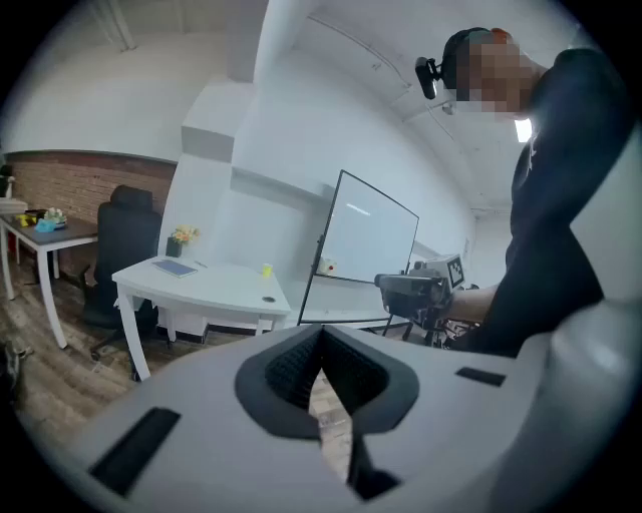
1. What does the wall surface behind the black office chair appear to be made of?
Reddish-brown brick
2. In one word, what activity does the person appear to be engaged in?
Teleoperation
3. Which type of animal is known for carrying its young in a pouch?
Marsupials, such as kangaroos, are known for carrying their young in a pouch.
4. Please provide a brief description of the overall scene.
The photo shows a bright, white-walled office seen through a wide-angle lens, with a gripper in the foreground. Behind it are desks, a black office chair and a whiteboard on a stand. A person in dark clothing and a cap stands on the right, holding a dark device.
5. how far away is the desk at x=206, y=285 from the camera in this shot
The camera is 59.6 cm from the desk at x=206, y=285.
